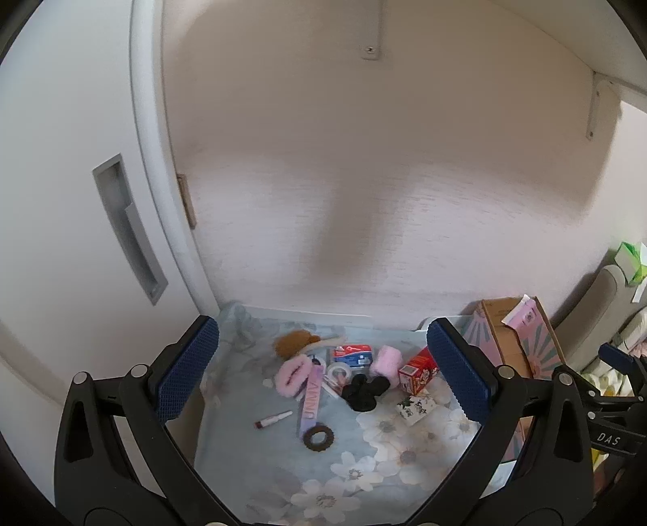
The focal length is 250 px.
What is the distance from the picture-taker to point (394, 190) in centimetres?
29.7

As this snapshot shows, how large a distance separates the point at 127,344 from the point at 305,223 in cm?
29.0

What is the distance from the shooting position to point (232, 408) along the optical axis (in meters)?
0.337

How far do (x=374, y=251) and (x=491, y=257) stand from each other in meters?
0.186

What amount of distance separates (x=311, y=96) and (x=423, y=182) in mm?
170

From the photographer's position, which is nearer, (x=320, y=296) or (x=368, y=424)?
(x=368, y=424)

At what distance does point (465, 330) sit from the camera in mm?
416

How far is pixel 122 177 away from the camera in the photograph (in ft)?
0.650

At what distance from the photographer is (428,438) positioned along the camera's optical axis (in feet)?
0.963

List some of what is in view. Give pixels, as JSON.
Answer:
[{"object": "brown ring", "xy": [320, 436]}, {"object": "white sliding door", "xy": [81, 202]}]

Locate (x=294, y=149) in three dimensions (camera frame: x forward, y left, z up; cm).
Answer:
(26.9, 3.1, 12.9)

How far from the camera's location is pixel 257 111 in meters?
0.238

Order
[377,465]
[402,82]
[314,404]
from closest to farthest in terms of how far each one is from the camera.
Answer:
[402,82], [377,465], [314,404]

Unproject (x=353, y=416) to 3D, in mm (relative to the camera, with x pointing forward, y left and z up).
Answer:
(338, -50, -248)

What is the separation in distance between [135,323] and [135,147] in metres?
0.214

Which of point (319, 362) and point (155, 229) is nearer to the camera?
point (155, 229)

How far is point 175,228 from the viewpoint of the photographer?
0.980 ft

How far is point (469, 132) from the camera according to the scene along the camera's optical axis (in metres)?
0.231
